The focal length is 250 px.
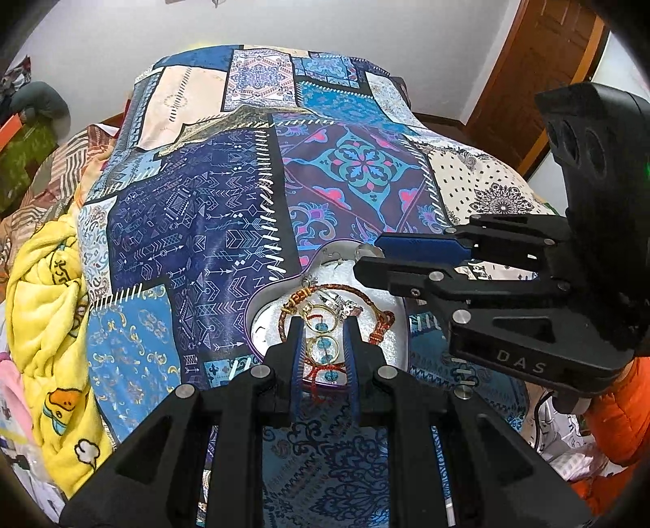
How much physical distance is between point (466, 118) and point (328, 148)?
7.393 ft

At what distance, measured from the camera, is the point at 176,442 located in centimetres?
4.3

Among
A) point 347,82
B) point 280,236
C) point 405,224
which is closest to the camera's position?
point 280,236

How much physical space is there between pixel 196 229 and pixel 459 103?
2369 mm

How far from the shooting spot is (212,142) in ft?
0.798

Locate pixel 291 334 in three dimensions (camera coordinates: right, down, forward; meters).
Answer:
(-0.015, 0.032, 0.105)

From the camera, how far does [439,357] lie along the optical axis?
6.48 inches

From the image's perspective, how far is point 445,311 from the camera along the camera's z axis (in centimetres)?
8.9

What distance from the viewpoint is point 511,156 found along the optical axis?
1.401 m

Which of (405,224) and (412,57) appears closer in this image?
(405,224)

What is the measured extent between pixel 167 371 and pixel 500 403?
0.295 metres

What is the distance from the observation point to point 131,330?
0.190 metres

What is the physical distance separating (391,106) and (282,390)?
28.76 inches

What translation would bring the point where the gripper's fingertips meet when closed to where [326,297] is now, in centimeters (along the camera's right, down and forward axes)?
(0.0, -1.3, 2.3)

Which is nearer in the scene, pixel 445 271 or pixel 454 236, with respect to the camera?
pixel 445 271

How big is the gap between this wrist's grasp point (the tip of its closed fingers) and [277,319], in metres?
0.033

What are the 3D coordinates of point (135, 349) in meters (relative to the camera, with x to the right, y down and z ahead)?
(-0.195, 0.090, 0.189)

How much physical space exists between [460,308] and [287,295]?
0.101 meters

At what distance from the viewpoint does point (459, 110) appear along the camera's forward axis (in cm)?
171.4

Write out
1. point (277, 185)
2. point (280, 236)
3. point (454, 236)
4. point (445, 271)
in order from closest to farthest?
point (445, 271), point (454, 236), point (280, 236), point (277, 185)

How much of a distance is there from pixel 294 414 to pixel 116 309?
0.796ft

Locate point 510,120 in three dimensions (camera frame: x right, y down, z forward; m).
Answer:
(1.421, -1.087, 1.290)

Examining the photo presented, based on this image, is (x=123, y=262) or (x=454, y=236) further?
(x=123, y=262)

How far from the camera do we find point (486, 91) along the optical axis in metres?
1.387

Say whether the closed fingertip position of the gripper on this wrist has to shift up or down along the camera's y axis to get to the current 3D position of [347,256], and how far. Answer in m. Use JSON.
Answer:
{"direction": "up", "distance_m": 0.038}

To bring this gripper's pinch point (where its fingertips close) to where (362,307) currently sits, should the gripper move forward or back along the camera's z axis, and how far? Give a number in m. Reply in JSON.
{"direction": "forward", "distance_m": 0.020}

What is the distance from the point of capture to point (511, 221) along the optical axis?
5.15 inches
